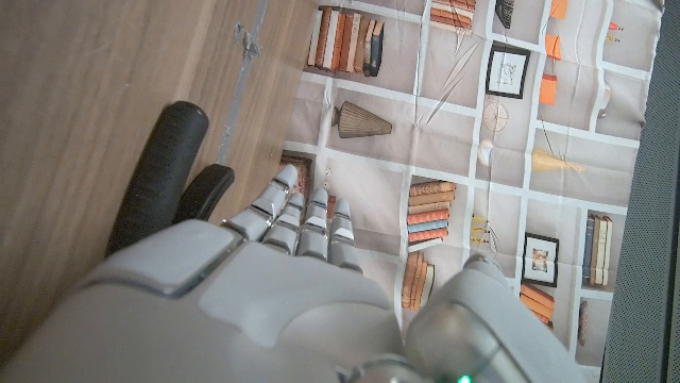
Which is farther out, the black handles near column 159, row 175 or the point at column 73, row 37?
black handles near column 159, row 175
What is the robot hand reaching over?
A creased sheet printed with shelves.
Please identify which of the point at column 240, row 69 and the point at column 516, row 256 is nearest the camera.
point at column 240, row 69
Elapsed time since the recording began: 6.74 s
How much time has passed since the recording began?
6.74 s
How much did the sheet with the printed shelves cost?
Can't tell from the photo.
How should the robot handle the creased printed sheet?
Gently, to avoid tearing or creasing it more.
